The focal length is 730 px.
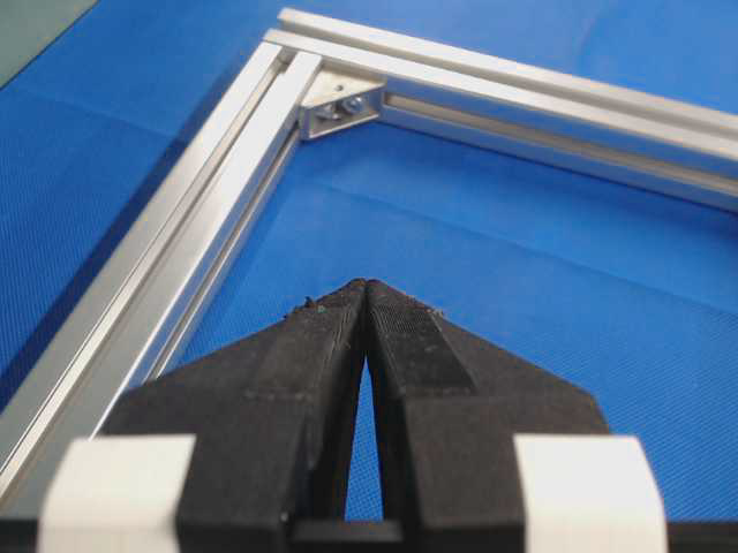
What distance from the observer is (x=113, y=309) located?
0.759 feet

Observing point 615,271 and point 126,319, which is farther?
point 615,271

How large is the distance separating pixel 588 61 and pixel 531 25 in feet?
0.130

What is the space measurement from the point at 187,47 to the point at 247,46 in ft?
0.097

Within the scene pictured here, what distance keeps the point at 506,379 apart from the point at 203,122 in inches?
10.70

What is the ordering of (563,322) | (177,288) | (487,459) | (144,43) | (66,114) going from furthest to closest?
(144,43) → (66,114) → (563,322) → (177,288) → (487,459)

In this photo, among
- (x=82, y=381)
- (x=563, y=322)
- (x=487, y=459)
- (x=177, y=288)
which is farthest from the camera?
(x=563, y=322)

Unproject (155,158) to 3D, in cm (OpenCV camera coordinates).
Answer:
(-8.6, -4.9, 31.4)

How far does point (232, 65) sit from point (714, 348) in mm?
248

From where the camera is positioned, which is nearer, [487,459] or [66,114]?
[487,459]

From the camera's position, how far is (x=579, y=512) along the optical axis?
0.209 ft

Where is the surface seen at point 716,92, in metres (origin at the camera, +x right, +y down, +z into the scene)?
(0.183, -0.091, 0.369)

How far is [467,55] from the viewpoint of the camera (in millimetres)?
332

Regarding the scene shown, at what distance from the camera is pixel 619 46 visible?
39.0 centimetres

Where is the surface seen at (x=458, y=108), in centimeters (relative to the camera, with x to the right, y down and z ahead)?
(4.6, -7.3, 32.7)

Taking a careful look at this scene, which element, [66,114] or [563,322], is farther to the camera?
[66,114]

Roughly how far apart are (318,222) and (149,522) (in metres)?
0.236

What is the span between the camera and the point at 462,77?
0.323m

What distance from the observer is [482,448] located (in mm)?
70

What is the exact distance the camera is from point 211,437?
0.072 m

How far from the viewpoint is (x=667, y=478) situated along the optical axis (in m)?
0.236

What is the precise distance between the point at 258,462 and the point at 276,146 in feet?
0.787

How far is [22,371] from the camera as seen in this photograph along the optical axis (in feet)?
0.805
